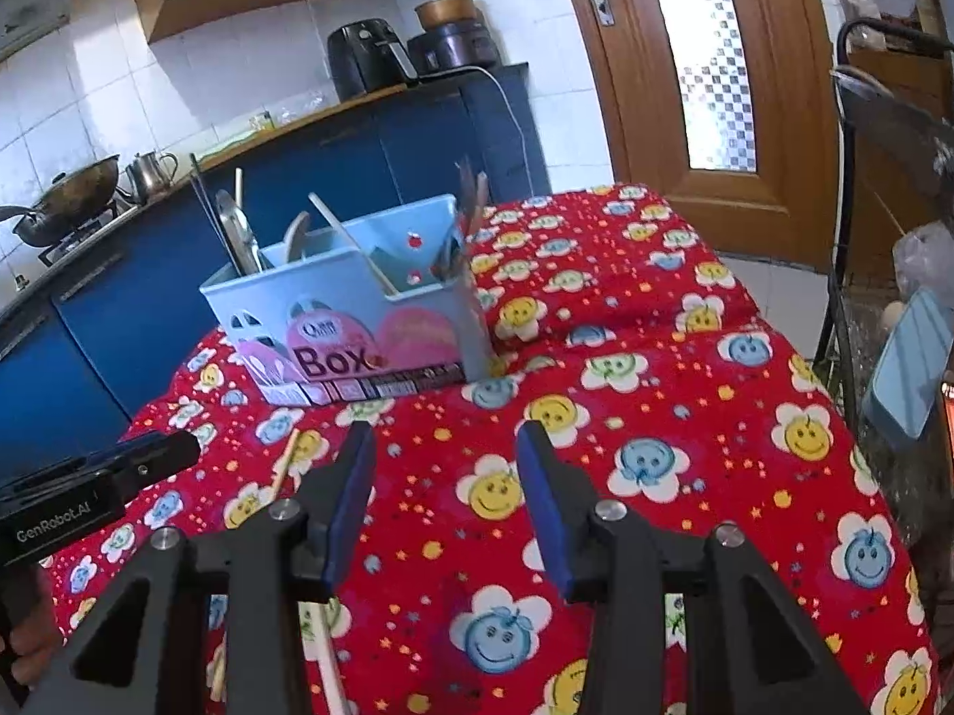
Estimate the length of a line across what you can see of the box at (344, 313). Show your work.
Real size ≈ 12.6 cm
Edges: (324, 229), (366, 399)
Size in the image = sqrt((366 - 324)^2 + (399 - 229)^2) = 175 px
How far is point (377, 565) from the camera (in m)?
0.171
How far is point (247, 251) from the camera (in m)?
0.298
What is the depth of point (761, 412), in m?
0.166
